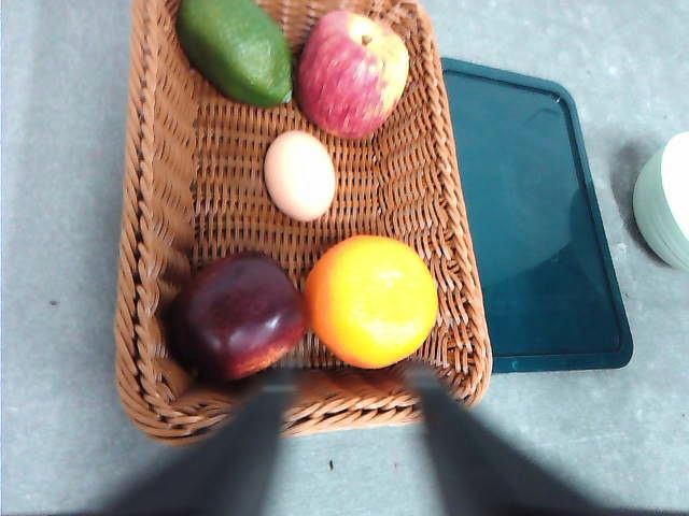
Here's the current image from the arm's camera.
Operator: Compare the depth of the red-yellow apple at (352, 72) and the dark purple fruit. Which is farther?
Robot: red-yellow apple
